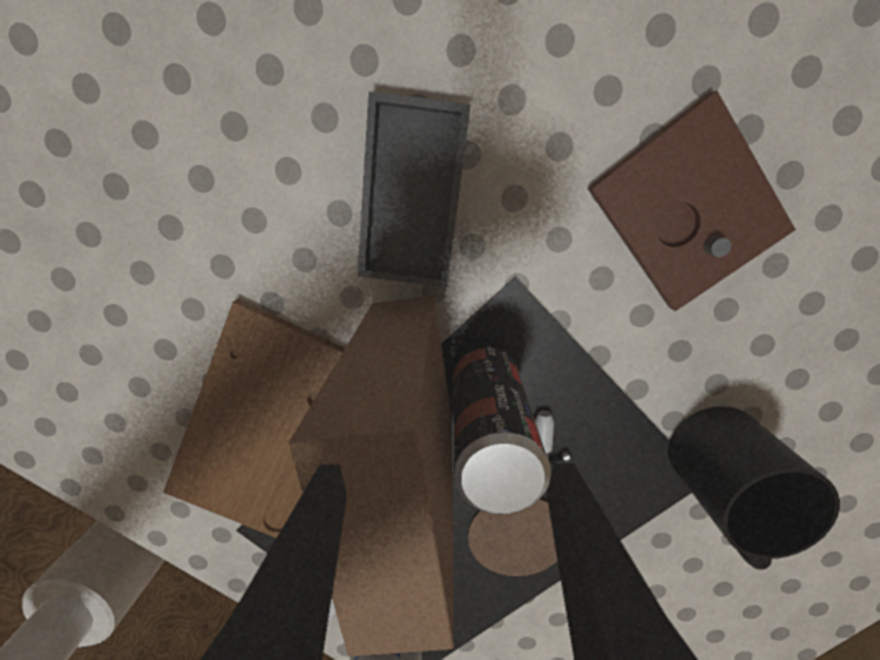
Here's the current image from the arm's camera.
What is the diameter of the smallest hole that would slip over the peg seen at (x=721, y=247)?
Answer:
13 mm
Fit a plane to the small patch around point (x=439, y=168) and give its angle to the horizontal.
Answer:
0 deg
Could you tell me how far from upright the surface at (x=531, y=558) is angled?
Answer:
90 deg
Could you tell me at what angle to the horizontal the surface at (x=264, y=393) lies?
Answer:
0 deg
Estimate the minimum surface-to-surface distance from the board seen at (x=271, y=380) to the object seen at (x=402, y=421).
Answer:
7 mm
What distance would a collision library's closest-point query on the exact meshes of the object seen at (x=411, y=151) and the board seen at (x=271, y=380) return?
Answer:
65 mm
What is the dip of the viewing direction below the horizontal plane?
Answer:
71 deg
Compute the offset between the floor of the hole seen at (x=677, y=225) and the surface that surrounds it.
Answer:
7 mm
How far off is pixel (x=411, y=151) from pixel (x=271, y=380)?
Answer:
208 mm
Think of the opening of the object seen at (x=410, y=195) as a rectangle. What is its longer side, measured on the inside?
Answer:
110 mm
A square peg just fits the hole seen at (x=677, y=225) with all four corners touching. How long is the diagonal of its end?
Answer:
31 mm
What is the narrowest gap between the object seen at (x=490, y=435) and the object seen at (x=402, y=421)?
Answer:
6 mm
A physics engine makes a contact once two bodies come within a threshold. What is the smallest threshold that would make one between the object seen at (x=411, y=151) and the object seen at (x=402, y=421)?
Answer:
13 mm
